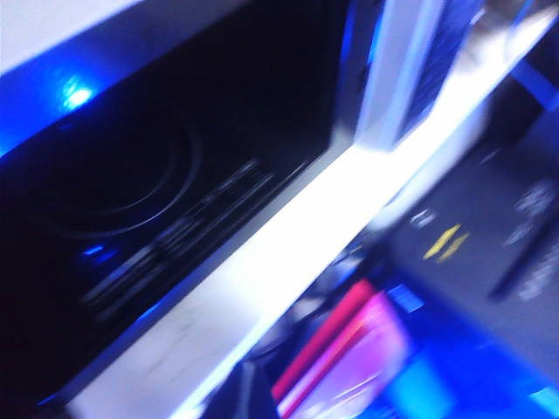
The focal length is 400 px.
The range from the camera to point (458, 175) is 28 in.
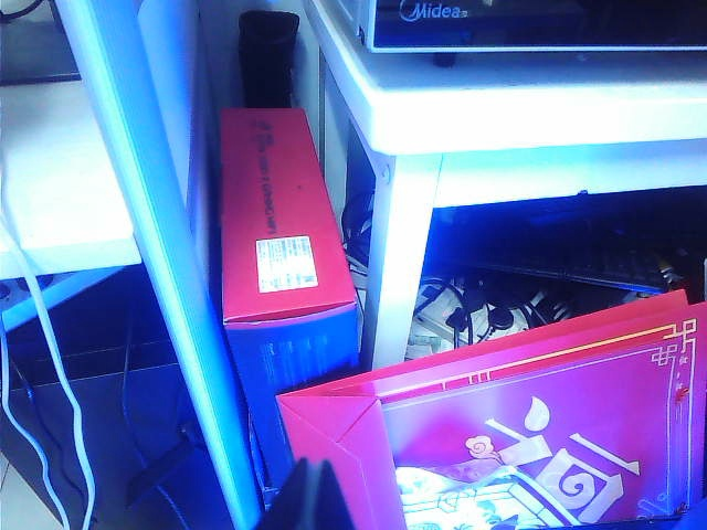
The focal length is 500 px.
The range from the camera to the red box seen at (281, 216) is 19 in.
